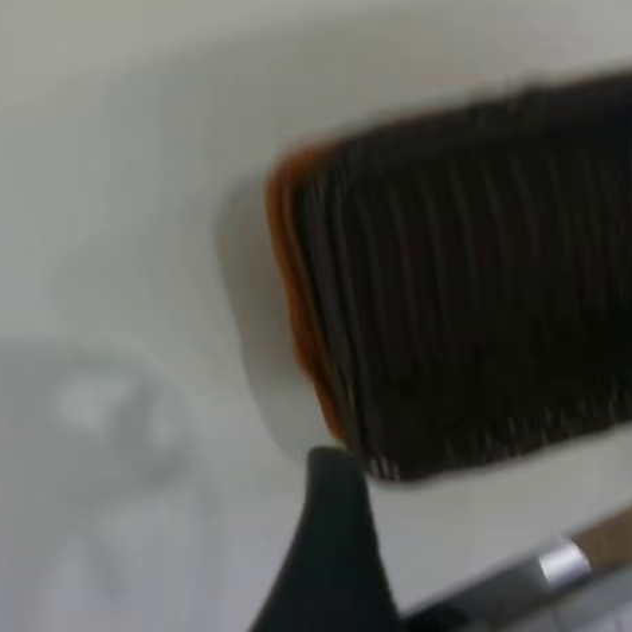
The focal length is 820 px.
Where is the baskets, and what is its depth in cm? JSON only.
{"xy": [483, 270], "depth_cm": 49.8}
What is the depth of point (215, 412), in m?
0.557
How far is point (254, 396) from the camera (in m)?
0.563
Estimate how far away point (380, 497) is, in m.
0.575
